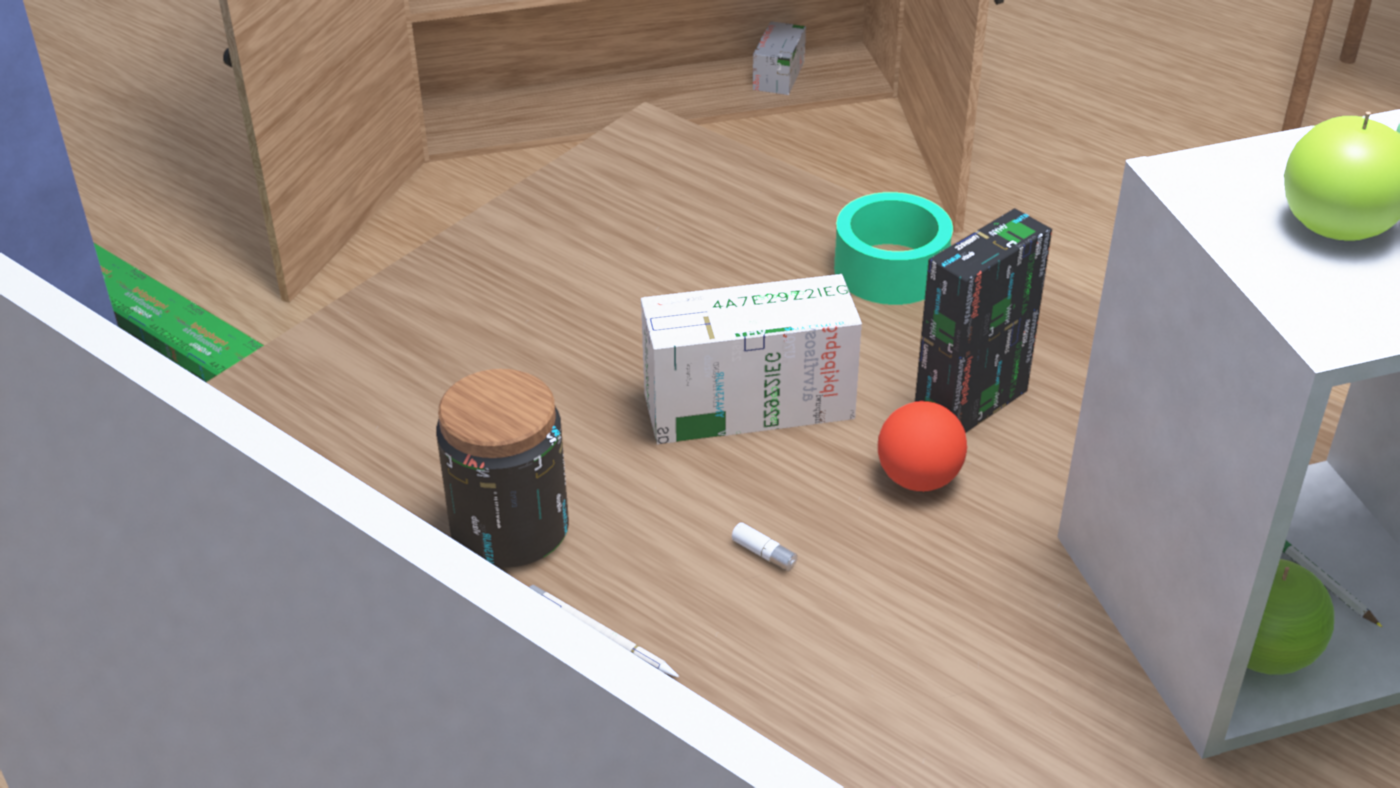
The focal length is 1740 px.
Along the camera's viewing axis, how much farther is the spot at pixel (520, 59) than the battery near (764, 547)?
5.7 ft

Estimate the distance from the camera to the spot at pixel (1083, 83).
10.0 ft

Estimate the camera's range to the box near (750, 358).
4.3 ft

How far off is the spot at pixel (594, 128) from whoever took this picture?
9.6 ft

